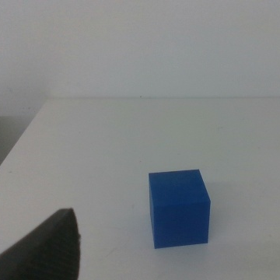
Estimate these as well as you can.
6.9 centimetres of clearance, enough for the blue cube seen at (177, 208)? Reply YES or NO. YES.
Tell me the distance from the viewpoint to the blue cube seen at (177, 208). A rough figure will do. 12 inches.
